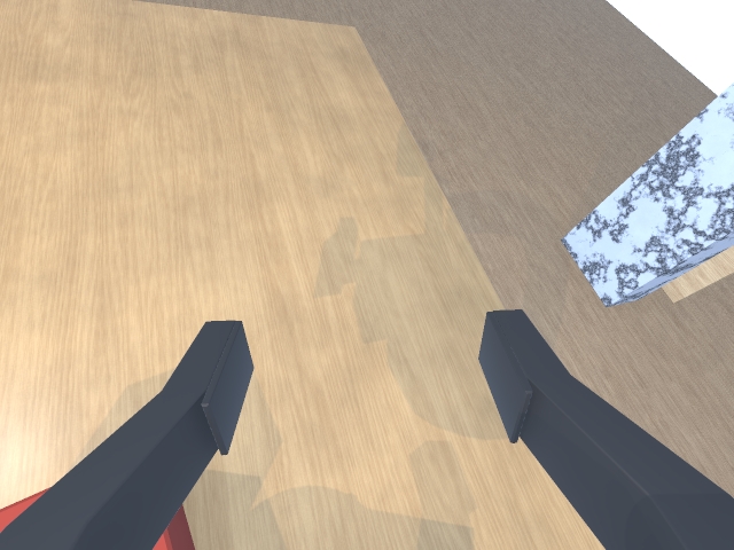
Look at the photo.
Operator: Guess how far point <567, 285> is from the lens.
Robot: 5.2 feet.
Operator: From this vantage point, how far off is point <307, 13>?
Robot: 7.5 feet.
Operator: Can you measure point <720, 375> to point <513, 523>?
Robot: 6.2 feet.
Operator: From the camera's point of view, which is nearer: point <720, 375> or point <153, 374>?
Robot: Point <153, 374>.
Operator: Point <563, 117> or point <513, 523>: which one is nearer the camera?
Robot: Point <513, 523>.
Operator: In the actual world, point <563, 117> is how far from point <567, 285>?
Robot: 4.5 feet.
Operator: What's the camera's distance to point <353, 503>?
Robot: 0.7 feet.
